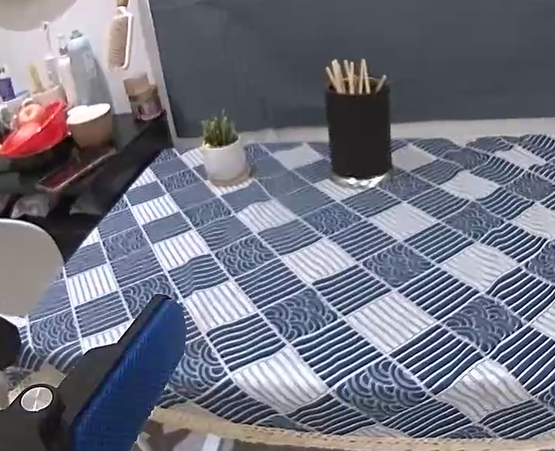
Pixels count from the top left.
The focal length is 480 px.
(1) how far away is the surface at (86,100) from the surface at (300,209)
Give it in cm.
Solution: 63.2 centimetres
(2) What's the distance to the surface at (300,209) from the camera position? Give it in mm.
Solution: 749 millimetres
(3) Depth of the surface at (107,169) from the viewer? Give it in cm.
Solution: 87.1 centimetres
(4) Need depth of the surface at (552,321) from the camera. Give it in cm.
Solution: 45.8 centimetres
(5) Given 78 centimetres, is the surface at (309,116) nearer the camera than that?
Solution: no
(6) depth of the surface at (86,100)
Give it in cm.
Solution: 104.3 centimetres
